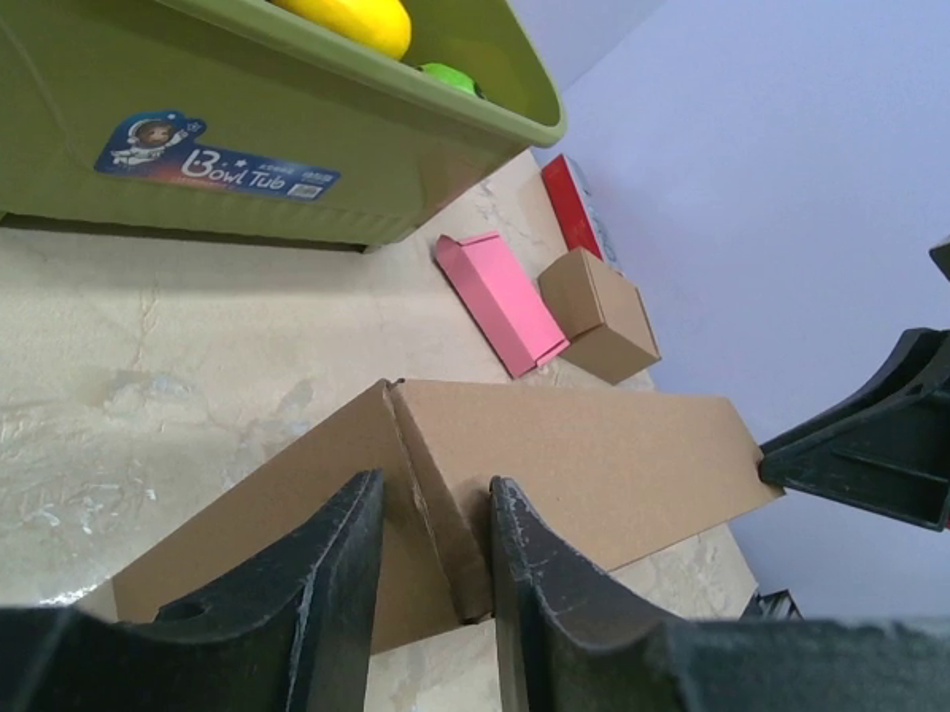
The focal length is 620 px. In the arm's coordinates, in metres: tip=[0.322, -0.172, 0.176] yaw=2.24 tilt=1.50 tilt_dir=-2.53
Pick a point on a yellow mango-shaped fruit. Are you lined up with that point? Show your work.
Yellow mango-shaped fruit: pixel (375, 24)
Going straight down, the gripper lands at: (435, 488)
Offset right in the picture ≈ -0.005 m
Offset up in the picture ≈ 0.370 m
Picture right, in the arm's axes = (cos(yaw), sin(yaw)) = (cos(2.24), sin(2.24)) = (-0.620, 0.784)
Picture up, in the arm's axes = (-sin(yaw), cos(yaw)) = (-0.784, -0.620)
Move = offset right × picture right + offset up × picture up = -0.005 × (-0.620, 0.784) + 0.370 × (-0.784, -0.620) = (-0.287, -0.233) m
Goal = tip + move = (0.322, -0.172) + (-0.287, -0.233) = (0.035, -0.405) m
Distance to move = √((-0.287)² + (-0.233)²) = 0.370 m
Lined up (within 0.02 m)? 0.370 ≥ 0.02, so no
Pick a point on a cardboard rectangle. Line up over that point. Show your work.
Cardboard rectangle: pixel (485, 274)
Going straight down, the gripper lands at: (435, 488)
Offset right in the picture ≈ 0.180 m
Offset up in the picture ≈ 0.331 m
Picture right, in the arm's axes = (cos(yaw), sin(yaw)) = (cos(2.24), sin(2.24)) = (-0.620, 0.784)
Picture up, in the arm's axes = (-sin(yaw), cos(yaw)) = (-0.784, -0.620)
Move = offset right × picture right + offset up × picture up = 0.180 × (-0.620, 0.784) + 0.331 × (-0.784, -0.620) = (-0.371, -0.064) m
Goal = tip + move = (0.322, -0.172) + (-0.371, -0.064) = (-0.049, -0.236) m
Distance to move = √((-0.371)² + (-0.064)²) = 0.376 m
Lined up before moving (within 0.02 m)? 0.376 ≥ 0.02, so no
